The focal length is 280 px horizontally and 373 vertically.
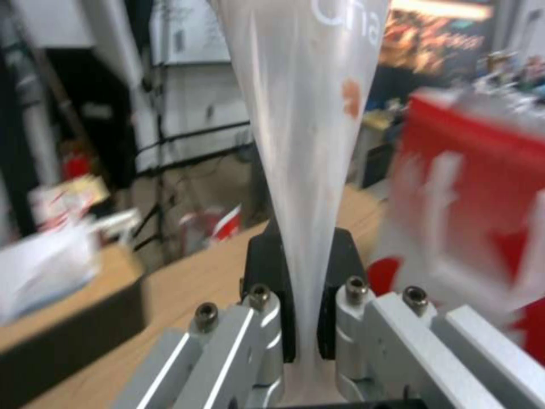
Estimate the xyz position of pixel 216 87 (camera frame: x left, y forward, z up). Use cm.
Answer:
(57.8, 285.0, 92.7)

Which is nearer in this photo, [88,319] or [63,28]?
[88,319]

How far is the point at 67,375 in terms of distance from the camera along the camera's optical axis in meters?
0.394

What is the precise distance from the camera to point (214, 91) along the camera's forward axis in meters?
2.845

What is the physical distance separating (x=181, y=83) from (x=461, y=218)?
8.781 feet

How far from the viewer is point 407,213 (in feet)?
1.268

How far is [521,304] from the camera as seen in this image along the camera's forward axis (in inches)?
12.09

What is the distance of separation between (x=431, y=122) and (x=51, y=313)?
531 mm

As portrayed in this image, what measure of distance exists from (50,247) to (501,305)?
22.83 inches

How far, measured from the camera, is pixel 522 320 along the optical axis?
0.312 m

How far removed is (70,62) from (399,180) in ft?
7.445

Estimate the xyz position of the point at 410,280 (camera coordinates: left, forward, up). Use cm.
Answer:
(-19.9, 40.0, -7.8)

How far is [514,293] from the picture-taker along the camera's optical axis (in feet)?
1.011

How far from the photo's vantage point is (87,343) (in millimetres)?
401

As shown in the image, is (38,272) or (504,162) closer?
(504,162)

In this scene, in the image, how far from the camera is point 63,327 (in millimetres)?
369

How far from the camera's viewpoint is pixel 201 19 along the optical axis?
7.765 ft

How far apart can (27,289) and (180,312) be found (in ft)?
0.699

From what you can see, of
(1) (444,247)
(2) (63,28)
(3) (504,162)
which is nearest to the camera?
(3) (504,162)

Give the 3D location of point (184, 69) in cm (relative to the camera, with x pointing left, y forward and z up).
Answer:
(82.1, 257.8, 97.2)

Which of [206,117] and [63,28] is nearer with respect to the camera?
[63,28]

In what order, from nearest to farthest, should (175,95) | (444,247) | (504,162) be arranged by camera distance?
1. (504,162)
2. (444,247)
3. (175,95)

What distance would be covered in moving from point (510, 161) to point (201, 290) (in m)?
0.474
